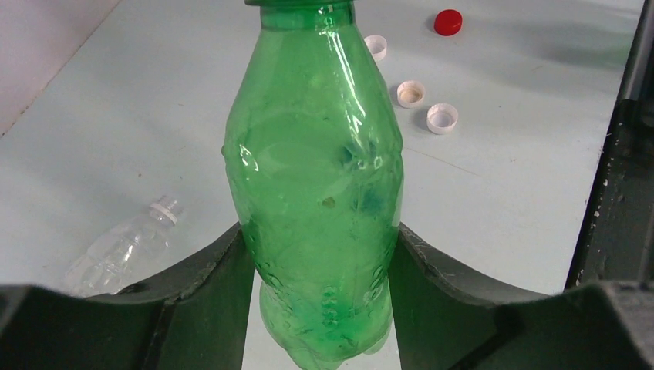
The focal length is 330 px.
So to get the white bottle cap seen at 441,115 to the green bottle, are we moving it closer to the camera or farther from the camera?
closer
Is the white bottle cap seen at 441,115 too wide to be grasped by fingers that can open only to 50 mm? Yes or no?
No.
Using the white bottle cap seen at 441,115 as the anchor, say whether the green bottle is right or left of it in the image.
left
